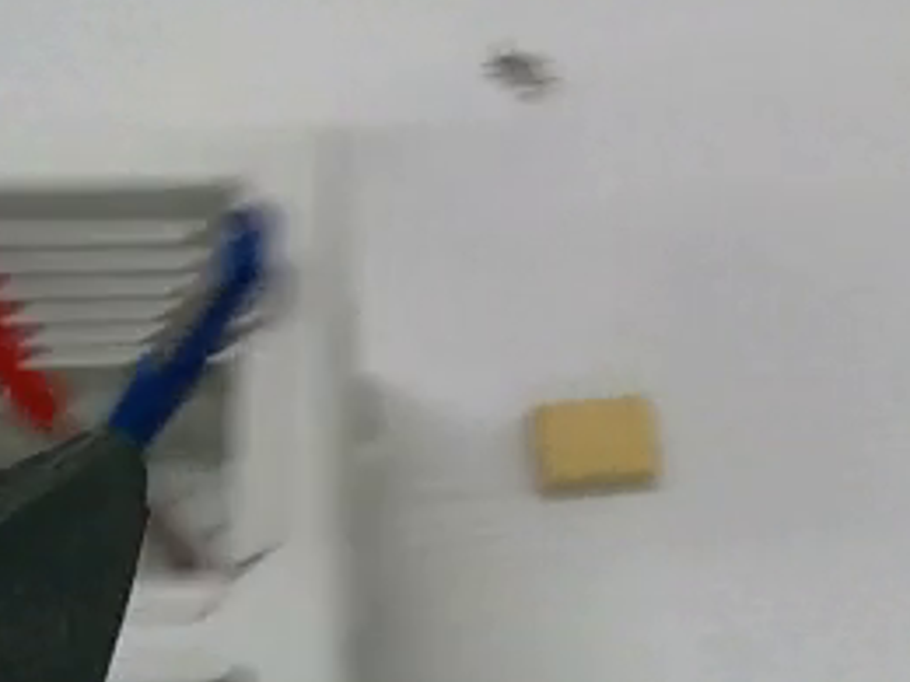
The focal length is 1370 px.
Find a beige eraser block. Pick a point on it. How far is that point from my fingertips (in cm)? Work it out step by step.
Where the fingertips would meet: at (548, 464), depth ≈ 14.9 cm
Beige eraser block: at (593, 442), depth ≈ 36.3 cm
Ahead = object depth - fingertip depth = 36.3 - 14.9 = 21.4 cm
Right of the fingertips ≈ 0.4 cm
Down from the fingertips ≈ 1.9 cm
Straight-line distance = √(ahead² + right² + down²) = √(21.4² + 0.4² + 1.9²) = 21.5 cm
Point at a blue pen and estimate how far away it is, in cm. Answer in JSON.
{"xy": [166, 375], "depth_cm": 24.6}
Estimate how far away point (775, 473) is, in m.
0.38
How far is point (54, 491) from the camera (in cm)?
12.7
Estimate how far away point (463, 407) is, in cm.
37.1
